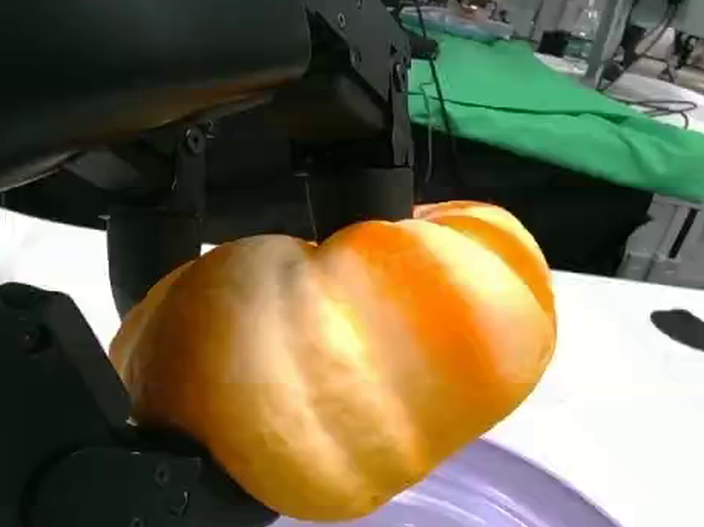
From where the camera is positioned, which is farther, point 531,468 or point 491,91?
point 491,91

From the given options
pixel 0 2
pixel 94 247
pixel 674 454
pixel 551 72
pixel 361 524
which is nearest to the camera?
pixel 0 2

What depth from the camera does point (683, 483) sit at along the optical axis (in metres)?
0.326

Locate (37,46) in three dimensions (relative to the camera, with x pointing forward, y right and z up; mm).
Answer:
(56, -31, 21)

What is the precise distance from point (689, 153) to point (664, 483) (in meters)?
0.485

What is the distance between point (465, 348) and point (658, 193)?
689 millimetres

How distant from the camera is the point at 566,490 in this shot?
0.863 ft

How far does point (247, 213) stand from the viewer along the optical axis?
66.0cm

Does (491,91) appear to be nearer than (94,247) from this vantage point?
No

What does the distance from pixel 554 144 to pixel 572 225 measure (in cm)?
10.4

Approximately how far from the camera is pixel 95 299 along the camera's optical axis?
14.22 inches

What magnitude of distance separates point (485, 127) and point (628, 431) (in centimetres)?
39.5

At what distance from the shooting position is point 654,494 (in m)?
0.313

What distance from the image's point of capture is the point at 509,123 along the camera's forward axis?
0.673m

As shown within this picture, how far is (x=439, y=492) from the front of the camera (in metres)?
0.270

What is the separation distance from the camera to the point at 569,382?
0.390 m

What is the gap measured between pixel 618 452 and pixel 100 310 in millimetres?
303

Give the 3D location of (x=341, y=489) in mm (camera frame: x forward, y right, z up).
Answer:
(99, -2, -36)

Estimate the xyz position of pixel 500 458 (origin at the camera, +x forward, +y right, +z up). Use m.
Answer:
(0.276, 0.066, -0.087)

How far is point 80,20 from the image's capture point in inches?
2.30

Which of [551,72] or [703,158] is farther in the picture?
[551,72]

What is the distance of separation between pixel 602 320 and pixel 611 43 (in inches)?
36.23

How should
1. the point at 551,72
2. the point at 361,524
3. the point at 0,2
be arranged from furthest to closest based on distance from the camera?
the point at 551,72 > the point at 361,524 > the point at 0,2
